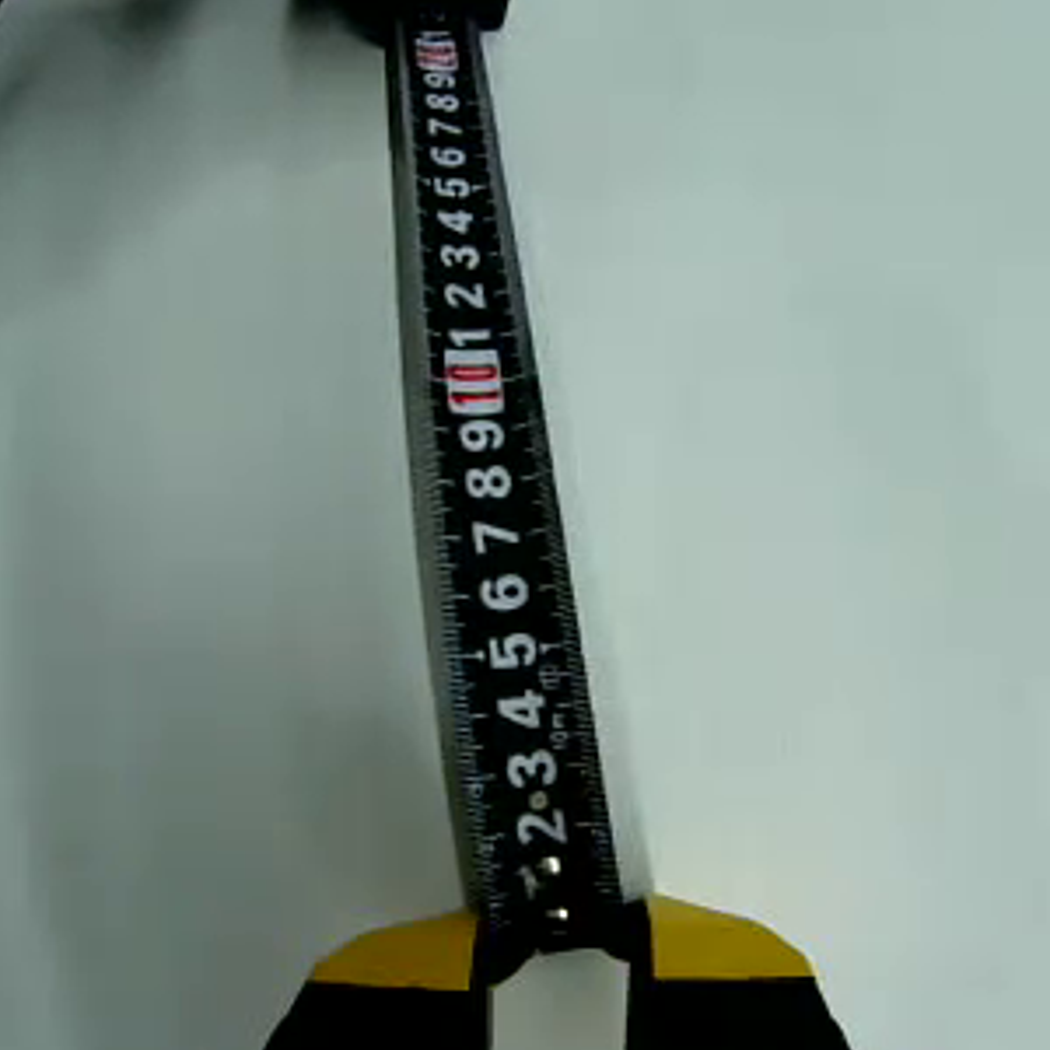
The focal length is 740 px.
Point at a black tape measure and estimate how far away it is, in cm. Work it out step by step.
Pixel: (495, 558)
Opposite edges: (419, 497), (551, 477)
Apparent span = √((551 − 419)² + (497 − 477)²) = 134 px
Real span ≈ 2.3 cm
Depth = focal length × real span ÷ apparent span = 740 × 2.3 ÷ 134 = 12.7 cm
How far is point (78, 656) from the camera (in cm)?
13.2
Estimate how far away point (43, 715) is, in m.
0.13
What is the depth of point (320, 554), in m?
0.14
